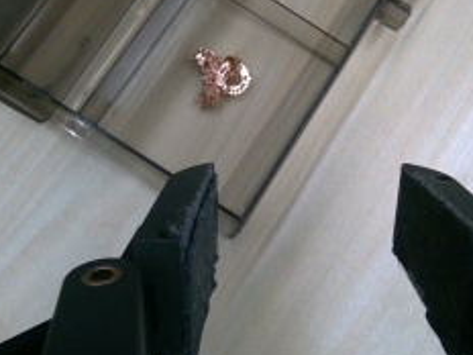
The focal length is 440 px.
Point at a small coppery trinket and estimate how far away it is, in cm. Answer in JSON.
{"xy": [225, 74], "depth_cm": 17.1}
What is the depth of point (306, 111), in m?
0.173
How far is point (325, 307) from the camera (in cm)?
16.1
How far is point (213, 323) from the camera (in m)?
0.158
